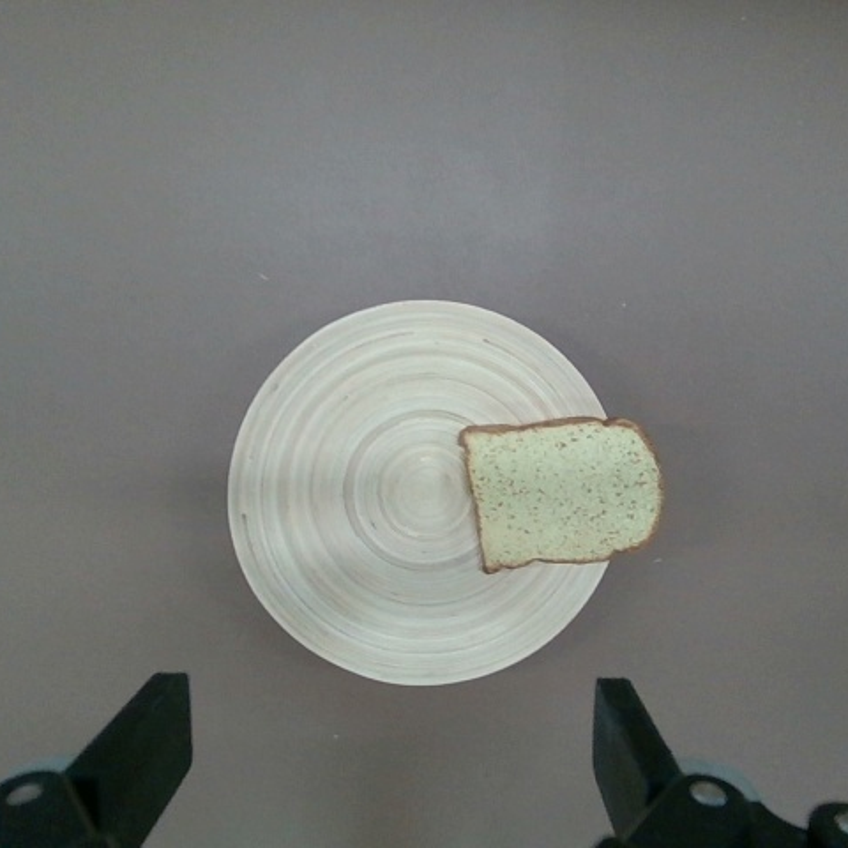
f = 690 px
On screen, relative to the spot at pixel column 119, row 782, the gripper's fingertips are higher.
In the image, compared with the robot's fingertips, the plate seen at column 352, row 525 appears higher.
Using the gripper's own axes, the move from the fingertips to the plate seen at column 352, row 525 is 6 cm left, 5 cm down and 38 cm forward.
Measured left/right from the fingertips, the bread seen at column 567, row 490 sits 11 cm right.
